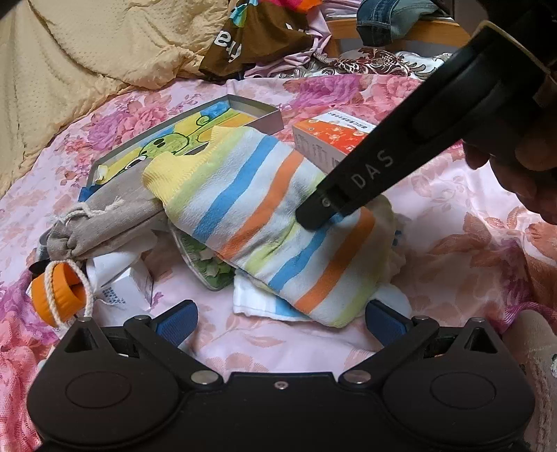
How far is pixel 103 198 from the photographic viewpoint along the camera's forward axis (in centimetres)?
19.4

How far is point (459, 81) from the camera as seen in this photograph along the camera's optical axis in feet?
0.159

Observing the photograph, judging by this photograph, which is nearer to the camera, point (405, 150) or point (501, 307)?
point (405, 150)

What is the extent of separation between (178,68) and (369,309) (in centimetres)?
76.7

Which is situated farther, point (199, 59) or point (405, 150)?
point (199, 59)

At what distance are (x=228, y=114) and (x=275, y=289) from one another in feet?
1.591

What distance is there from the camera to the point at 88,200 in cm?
18.8

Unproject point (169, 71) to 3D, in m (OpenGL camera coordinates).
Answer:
(-0.311, 0.465, -0.557)

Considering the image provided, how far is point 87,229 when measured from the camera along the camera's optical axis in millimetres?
162

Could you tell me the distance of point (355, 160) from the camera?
3.49 inches

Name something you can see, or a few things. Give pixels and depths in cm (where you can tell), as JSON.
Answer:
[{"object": "towel", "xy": [265, 223], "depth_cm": 15.6}, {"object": "orange ring", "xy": [59, 296]}, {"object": "grey drawstring bag", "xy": [104, 216], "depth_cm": 17.0}, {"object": "yellow blanket", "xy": [87, 70]}]

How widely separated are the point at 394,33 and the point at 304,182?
0.461m

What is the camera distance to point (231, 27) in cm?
55.3

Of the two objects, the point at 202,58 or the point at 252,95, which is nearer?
the point at 252,95

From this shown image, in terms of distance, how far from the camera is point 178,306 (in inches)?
4.93

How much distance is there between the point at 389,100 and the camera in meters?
0.353

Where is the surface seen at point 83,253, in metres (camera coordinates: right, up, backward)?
(-0.159, -0.011, -0.164)

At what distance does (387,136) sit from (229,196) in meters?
0.106
